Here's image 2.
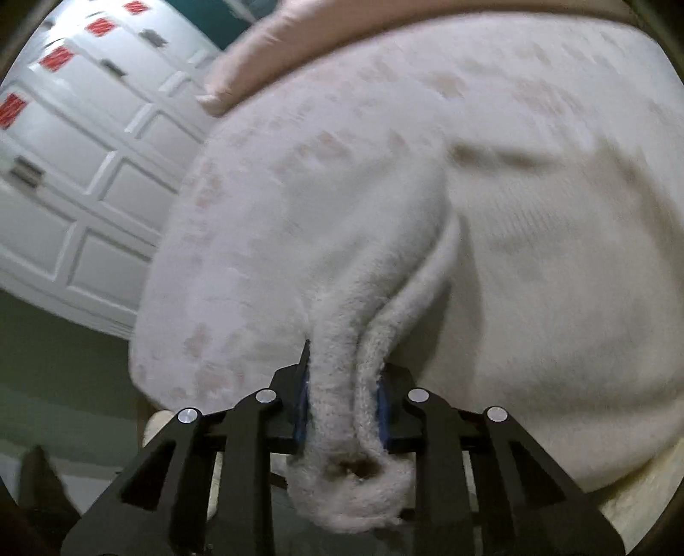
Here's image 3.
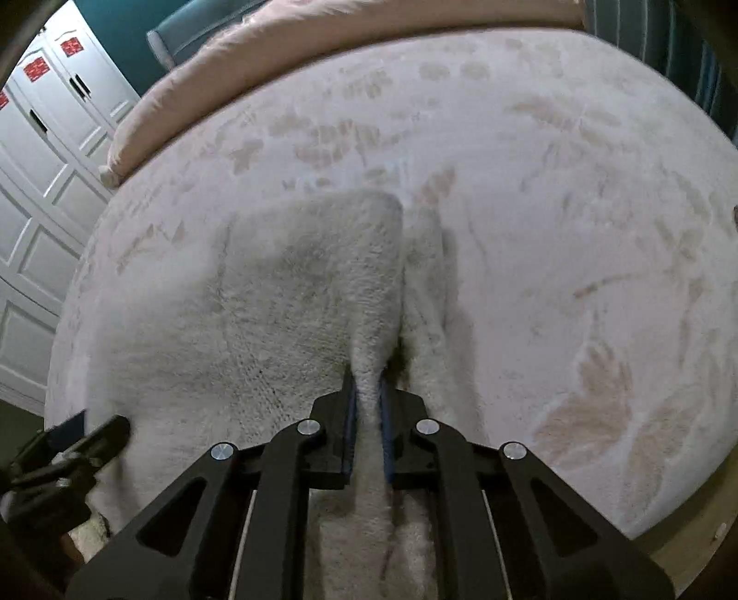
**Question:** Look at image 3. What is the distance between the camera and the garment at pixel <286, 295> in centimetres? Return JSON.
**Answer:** {"answer_cm": 11.9}

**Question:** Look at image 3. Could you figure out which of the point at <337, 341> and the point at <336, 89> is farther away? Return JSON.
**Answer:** {"answer": "point at <336, 89>"}

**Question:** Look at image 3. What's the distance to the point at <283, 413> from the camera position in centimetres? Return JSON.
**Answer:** {"answer_cm": 10.3}

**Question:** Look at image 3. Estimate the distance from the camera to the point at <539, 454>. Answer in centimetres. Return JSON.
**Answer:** {"answer_cm": 10.5}

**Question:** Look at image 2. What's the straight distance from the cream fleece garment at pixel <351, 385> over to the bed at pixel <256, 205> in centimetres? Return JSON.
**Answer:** {"answer_cm": 33.7}

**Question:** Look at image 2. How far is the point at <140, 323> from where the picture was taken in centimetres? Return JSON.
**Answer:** {"answer_cm": 45.9}

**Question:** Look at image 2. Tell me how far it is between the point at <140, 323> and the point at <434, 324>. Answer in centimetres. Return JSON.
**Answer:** {"answer_cm": 59.2}

